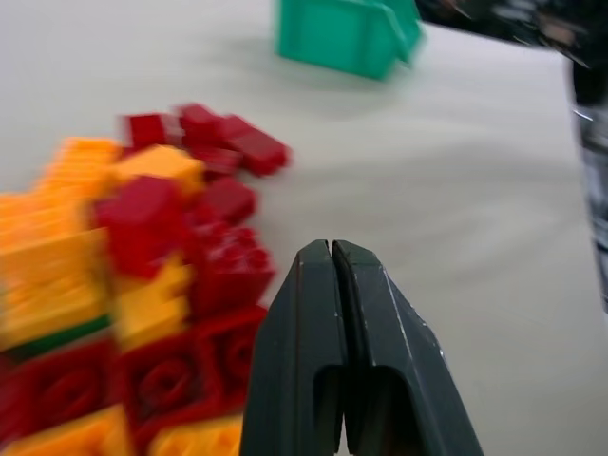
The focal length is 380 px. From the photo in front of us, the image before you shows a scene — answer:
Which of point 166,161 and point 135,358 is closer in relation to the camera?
point 135,358

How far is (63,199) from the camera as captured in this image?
175mm

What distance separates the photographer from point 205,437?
116mm

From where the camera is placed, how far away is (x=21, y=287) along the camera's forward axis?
0.470 feet

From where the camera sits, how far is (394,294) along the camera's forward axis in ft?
0.23

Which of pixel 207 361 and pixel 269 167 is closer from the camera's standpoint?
pixel 207 361

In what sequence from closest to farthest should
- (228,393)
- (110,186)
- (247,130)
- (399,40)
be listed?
(228,393) → (110,186) → (247,130) → (399,40)

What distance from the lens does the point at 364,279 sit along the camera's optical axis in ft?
0.24

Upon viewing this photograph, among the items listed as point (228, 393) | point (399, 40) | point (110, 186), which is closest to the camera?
point (228, 393)

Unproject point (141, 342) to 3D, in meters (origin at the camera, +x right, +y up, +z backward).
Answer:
(-0.061, -0.042, -0.139)

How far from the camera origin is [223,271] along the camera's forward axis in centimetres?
15.3

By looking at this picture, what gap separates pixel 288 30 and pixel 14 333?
36.0cm

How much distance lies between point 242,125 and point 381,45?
192 mm

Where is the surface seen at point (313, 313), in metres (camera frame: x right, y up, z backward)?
(0.002, -0.015, -0.066)

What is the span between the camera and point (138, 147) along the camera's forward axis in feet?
0.77

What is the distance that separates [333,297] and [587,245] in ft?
0.81

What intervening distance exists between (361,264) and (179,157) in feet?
0.55

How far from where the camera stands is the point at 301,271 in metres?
0.08

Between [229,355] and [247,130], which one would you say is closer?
[229,355]

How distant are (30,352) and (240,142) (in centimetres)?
17.2

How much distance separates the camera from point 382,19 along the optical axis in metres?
0.35

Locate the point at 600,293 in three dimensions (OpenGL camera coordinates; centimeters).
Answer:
(16.8, -3.6, -20.8)

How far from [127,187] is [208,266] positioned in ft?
0.16
